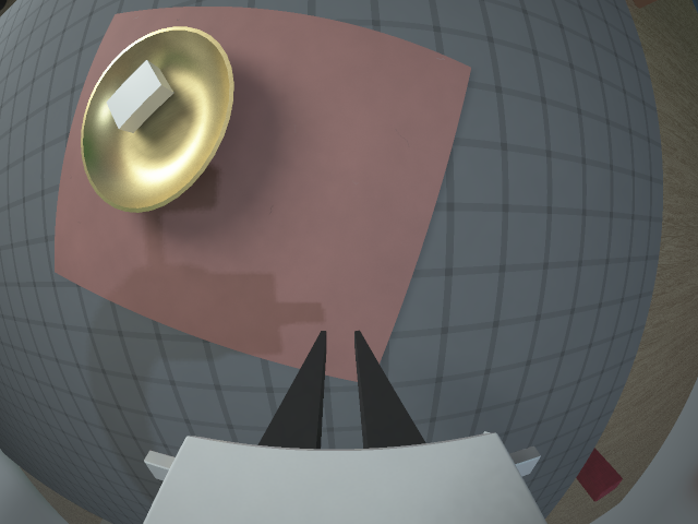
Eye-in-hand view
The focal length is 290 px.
(1) Which one's nearer, the bowl at (168,131) or the block at (139,97)?
Solution: block
(2) I'd like the distance from the camera to the surface at (603,55). Answer in cm. Just the number.
Solution: 16.8
(3) Give me the range from the camera to the surface at (341,147). Answer in cm. Just the number.
Solution: 18.3
(4) I'd like the distance from the camera to the surface at (163,342). Answer in cm. Just the number.
Solution: 20.7
